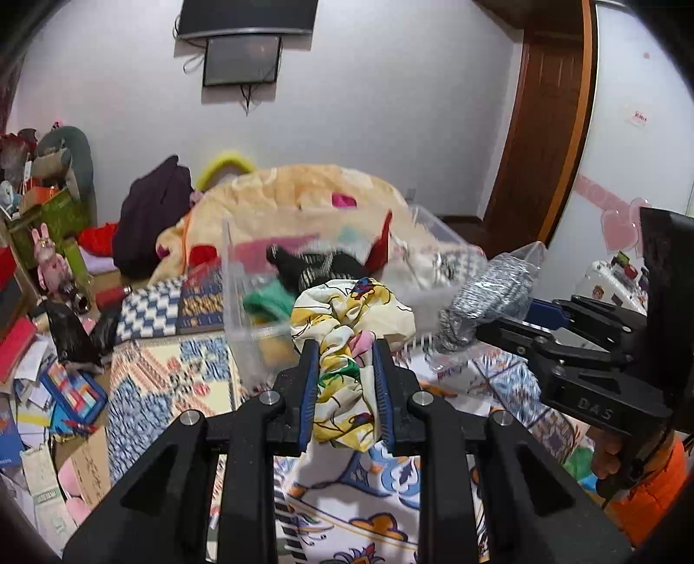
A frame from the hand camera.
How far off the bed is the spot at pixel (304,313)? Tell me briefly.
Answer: Relative to the bed, the height of the spot at pixel (304,313) is 0.107 m.
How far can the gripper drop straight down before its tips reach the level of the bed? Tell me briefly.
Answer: The fingertips are 0.099 m off the bed.
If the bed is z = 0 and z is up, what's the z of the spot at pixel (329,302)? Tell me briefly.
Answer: Measured up from the bed, the spot at pixel (329,302) is at 0.109 m.
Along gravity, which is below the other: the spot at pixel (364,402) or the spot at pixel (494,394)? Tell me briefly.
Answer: The one that's lower is the spot at pixel (494,394).
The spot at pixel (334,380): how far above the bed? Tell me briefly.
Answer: Measured up from the bed, the spot at pixel (334,380) is at 0.108 m.
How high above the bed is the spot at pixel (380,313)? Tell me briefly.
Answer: Relative to the bed, the height of the spot at pixel (380,313) is 0.110 m.
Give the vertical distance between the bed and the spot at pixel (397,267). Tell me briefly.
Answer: Relative to the bed, the height of the spot at pixel (397,267) is 0.061 m.
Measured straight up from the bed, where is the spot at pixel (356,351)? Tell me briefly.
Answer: The spot at pixel (356,351) is 0.104 m above the bed.
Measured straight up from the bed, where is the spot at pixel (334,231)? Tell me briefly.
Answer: Measured up from the bed, the spot at pixel (334,231) is at 0.048 m.
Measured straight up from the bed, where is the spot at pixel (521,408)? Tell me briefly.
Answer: Measured up from the bed, the spot at pixel (521,408) is at 0.000 m.
